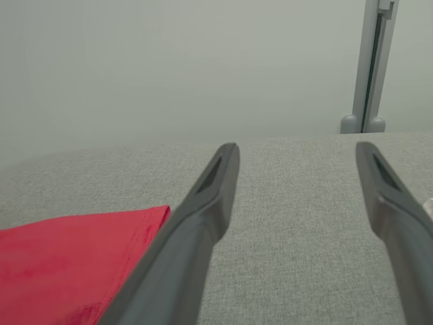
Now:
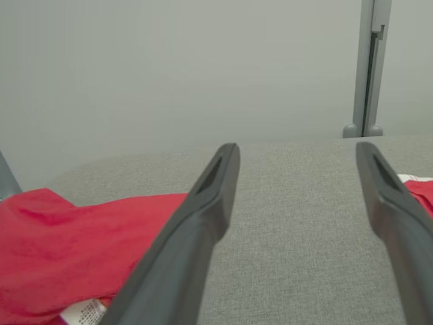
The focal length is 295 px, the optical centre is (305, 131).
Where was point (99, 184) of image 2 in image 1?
[35, 190]
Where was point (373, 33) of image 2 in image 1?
[380, 11]
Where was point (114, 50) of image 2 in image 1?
[76, 21]
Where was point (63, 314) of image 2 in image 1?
out of view
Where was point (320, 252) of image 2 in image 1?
[320, 306]
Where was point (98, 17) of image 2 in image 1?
out of view
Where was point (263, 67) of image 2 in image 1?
[252, 47]
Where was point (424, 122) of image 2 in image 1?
[430, 115]
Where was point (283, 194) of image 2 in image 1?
[271, 212]
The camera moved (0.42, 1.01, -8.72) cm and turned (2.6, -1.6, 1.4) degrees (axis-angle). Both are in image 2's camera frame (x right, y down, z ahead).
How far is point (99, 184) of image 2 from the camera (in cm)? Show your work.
In image 1: (35, 190)
Lens distortion: too large to triangulate
Estimated depth: about 38.6 cm
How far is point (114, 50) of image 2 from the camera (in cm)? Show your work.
In image 1: (76, 21)
Lens distortion: too large to triangulate
Estimated depth: about 66.6 cm
